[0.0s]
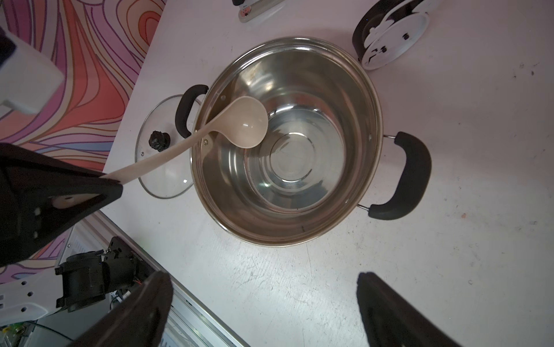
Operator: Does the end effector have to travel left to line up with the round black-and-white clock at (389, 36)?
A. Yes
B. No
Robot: B. No
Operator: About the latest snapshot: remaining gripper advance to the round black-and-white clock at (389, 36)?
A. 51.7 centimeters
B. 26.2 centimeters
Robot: B. 26.2 centimeters
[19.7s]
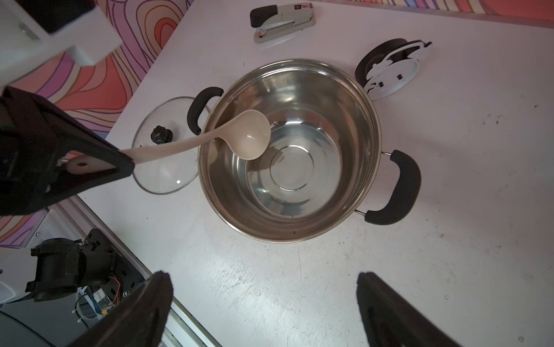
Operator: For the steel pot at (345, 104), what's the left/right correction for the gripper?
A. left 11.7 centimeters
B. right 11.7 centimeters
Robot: B. right 11.7 centimeters
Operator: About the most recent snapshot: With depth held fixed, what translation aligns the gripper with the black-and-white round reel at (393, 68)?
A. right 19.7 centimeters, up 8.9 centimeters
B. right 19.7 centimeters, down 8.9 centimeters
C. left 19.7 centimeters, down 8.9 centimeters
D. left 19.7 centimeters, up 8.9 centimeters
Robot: A. right 19.7 centimeters, up 8.9 centimeters
